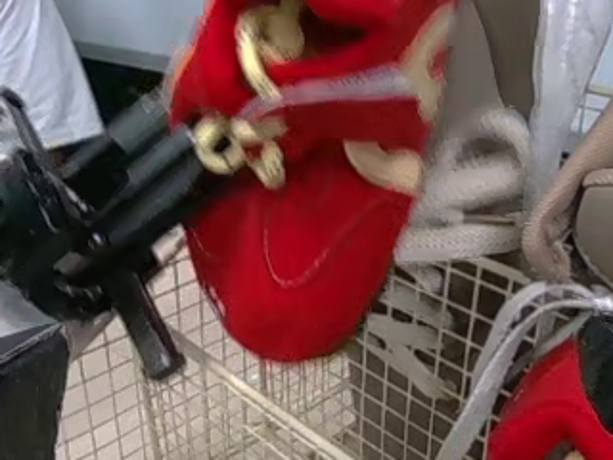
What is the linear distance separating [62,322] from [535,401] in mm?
140

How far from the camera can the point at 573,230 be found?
0.665ft

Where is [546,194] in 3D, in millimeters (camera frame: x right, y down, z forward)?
(63, -9, 201)

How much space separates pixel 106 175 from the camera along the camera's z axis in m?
0.214

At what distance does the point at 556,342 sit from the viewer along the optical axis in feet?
0.689

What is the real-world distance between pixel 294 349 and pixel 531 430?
0.075 meters

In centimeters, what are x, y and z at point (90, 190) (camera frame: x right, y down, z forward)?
(-6.3, -1.1, 21.4)

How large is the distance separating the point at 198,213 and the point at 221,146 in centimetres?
2.8

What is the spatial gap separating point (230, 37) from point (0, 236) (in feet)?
0.289

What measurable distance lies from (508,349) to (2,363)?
0.525 feet

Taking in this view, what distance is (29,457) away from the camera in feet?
0.275

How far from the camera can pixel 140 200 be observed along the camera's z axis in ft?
0.695

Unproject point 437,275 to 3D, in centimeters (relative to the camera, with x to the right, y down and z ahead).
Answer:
(4.5, 1.6, 26.2)

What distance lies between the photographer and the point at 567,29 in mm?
241

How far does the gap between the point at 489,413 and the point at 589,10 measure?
129 mm

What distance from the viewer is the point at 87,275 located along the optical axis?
21.9cm

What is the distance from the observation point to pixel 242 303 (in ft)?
0.706

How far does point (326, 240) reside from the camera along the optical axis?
205 millimetres
